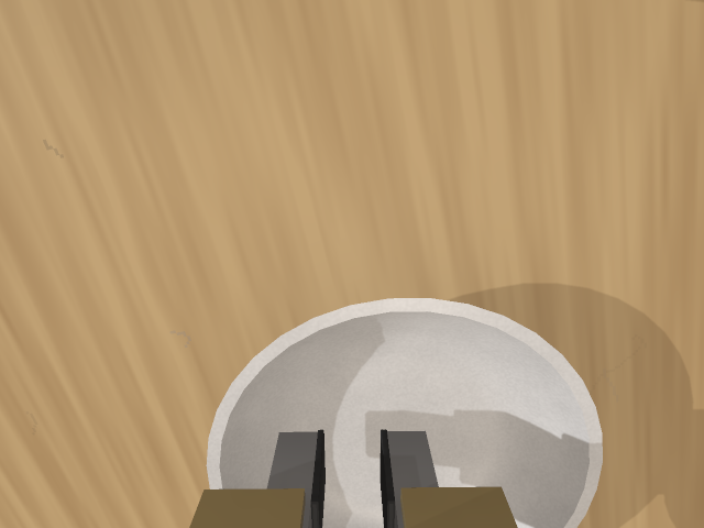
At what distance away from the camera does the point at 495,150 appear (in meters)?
0.099

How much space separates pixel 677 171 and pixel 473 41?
5.4 cm

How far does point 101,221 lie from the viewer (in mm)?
104

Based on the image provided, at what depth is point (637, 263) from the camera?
0.108 meters

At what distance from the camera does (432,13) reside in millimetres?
90

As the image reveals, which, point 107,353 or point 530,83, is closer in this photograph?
point 530,83

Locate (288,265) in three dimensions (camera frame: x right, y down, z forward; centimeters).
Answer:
(-1.5, 0.0, 10.8)

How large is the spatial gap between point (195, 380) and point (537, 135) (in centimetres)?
10.2

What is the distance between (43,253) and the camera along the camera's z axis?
107 millimetres

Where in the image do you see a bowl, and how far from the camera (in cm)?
(417, 381), 11.4 cm

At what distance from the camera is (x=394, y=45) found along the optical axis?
0.092 meters

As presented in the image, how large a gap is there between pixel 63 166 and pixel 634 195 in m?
0.128

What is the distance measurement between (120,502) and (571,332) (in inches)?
5.30

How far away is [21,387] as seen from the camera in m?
0.119

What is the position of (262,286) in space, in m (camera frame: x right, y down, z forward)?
(-0.022, 0.005, 0.110)

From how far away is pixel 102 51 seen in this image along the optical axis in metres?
0.093

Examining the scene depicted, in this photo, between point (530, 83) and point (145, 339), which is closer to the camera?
point (530, 83)
